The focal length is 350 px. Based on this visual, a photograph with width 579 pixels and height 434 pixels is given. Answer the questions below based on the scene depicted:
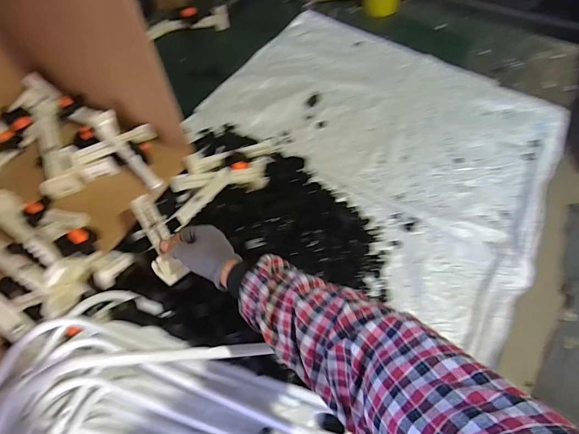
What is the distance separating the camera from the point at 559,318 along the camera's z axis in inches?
54.77

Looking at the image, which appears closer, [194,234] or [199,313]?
[194,234]

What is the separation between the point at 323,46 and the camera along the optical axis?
41.81 inches

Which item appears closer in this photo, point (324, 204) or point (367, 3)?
point (324, 204)

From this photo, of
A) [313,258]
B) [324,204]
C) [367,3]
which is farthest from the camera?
[367,3]

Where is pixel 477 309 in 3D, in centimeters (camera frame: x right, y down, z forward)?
(35.7, 17.5, 66.7)

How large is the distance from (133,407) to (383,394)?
17.90 inches

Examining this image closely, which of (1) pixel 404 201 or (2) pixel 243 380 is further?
(1) pixel 404 201

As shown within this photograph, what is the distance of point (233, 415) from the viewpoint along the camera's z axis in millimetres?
560

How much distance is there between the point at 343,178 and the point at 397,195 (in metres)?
0.13

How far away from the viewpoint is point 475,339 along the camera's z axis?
25.41 inches

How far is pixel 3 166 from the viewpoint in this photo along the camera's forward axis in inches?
32.16

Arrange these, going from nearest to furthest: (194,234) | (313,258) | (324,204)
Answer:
(194,234), (313,258), (324,204)

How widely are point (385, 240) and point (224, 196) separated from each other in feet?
1.19

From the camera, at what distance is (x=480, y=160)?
2.788ft

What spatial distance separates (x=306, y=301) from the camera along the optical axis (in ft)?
1.33

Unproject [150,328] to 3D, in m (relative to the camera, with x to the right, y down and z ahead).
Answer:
(-0.242, 0.193, 0.612)

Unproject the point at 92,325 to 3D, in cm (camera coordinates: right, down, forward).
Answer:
(-33.4, 18.3, 59.5)

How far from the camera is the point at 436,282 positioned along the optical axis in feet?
2.29

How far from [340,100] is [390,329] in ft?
2.45

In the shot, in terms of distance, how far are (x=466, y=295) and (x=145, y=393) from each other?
23.46 inches

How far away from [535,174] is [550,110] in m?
0.22

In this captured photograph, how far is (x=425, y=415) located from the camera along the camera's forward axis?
0.779 feet
